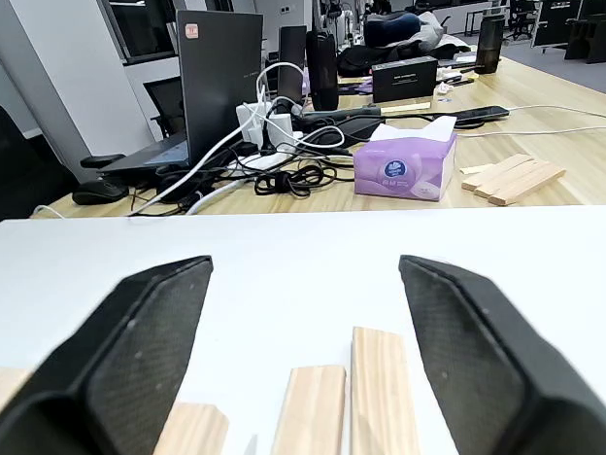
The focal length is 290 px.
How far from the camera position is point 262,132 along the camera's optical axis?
0.59 metres

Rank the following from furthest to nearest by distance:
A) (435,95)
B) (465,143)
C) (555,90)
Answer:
(435,95) → (555,90) → (465,143)

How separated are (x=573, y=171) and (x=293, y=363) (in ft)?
1.30

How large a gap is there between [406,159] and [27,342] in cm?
41.3

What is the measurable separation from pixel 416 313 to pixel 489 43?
40.11 inches

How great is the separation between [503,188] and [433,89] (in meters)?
0.53

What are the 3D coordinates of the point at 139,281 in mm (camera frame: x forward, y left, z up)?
(71, 40, -13)

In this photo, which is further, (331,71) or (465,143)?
(331,71)

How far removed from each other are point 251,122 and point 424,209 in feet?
1.34

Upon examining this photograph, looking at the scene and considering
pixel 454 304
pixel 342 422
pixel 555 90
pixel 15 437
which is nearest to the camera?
pixel 15 437

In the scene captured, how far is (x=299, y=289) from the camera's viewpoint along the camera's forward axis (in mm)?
256

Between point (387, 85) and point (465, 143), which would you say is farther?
point (387, 85)

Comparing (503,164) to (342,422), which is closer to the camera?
(342,422)

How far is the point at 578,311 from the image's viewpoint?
19.7cm

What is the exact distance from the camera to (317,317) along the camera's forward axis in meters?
0.23

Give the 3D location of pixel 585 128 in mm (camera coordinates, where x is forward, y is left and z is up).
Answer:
(442, -423, 148)

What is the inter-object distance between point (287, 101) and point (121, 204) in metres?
0.37

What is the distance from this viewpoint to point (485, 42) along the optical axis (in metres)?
0.83

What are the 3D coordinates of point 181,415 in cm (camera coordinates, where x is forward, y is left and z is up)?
(15.7, 6.7, -10.3)

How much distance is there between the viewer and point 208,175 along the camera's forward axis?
51.5cm

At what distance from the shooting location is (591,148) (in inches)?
15.43

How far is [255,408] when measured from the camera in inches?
6.77

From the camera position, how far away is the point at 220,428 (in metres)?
0.15
